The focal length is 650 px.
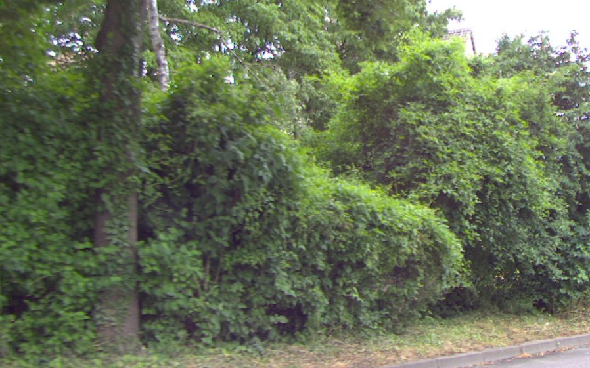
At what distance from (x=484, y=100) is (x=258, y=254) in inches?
200

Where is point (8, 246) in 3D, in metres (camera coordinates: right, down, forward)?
(-2.59, 0.55, 5.85)

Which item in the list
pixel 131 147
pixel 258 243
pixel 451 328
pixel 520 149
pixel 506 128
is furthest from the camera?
pixel 506 128

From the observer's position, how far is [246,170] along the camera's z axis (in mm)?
7062

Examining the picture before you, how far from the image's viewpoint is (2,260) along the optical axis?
5776 millimetres

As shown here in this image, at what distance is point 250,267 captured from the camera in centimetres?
787

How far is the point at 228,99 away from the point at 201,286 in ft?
6.74

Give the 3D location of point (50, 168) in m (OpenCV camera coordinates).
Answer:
(-2.31, -0.13, 6.18)

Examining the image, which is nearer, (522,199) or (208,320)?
(208,320)

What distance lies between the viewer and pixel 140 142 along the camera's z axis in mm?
7506

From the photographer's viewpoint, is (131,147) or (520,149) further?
(520,149)

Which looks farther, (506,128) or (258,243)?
(506,128)

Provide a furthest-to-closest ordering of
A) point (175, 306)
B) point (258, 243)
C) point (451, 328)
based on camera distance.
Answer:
point (451, 328) → point (258, 243) → point (175, 306)

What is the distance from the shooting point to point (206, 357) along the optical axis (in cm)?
670

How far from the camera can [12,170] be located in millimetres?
6103

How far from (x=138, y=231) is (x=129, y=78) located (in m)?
1.83

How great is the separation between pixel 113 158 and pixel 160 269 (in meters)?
1.18

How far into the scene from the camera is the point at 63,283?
20.5 ft

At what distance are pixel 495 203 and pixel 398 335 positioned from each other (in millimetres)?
3045

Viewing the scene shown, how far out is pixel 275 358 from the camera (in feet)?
23.8

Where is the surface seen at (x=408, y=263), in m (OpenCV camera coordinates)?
(1.64, 1.10, 9.24)

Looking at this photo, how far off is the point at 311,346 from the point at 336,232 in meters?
1.39

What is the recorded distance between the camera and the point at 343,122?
12.2 m
